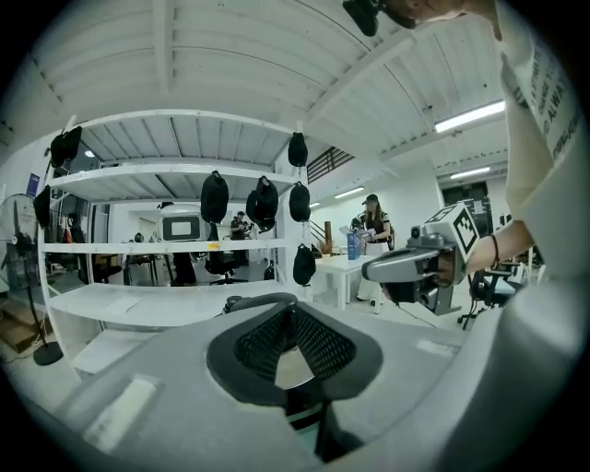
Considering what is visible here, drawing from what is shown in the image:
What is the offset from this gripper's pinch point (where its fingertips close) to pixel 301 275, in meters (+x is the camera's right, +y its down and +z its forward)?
(0.060, 0.204, 0.731)

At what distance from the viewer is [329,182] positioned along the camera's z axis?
14.963 ft

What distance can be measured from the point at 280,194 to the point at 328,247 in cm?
81.8

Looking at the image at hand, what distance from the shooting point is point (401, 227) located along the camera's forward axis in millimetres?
3319

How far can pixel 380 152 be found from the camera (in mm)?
2652

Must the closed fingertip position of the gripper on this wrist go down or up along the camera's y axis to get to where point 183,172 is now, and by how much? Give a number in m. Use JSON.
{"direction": "up", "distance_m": 0.386}

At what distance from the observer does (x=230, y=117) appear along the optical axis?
28.78 inches

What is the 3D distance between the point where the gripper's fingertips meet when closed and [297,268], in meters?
0.747

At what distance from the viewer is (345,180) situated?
4.293 m

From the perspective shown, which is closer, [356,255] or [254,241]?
[254,241]

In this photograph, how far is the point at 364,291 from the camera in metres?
1.968

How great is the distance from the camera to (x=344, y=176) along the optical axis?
13.478ft

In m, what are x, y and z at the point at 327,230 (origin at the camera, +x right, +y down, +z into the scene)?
(1.141, -0.119, 4.229)

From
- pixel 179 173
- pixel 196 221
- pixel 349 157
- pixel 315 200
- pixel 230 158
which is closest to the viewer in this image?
pixel 179 173

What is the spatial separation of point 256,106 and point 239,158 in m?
0.887

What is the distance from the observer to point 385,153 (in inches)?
100.99

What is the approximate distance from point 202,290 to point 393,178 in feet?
16.479

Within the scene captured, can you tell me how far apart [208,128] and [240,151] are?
38.6cm

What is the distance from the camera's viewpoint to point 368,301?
1883 mm

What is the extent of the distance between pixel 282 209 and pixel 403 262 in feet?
4.265

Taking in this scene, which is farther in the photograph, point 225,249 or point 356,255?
point 356,255

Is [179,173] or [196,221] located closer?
[179,173]

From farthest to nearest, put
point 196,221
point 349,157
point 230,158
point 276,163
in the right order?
point 349,157 > point 276,163 > point 230,158 > point 196,221

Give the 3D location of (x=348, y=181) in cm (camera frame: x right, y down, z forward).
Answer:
(191.2, -176.8, 431.1)

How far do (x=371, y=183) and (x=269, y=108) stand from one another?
3887mm

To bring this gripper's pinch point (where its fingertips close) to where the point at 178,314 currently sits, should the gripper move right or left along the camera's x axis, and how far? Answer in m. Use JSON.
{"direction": "left", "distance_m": 0.640}

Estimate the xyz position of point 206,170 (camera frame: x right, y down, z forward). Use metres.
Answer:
(-0.459, -0.350, 0.659)
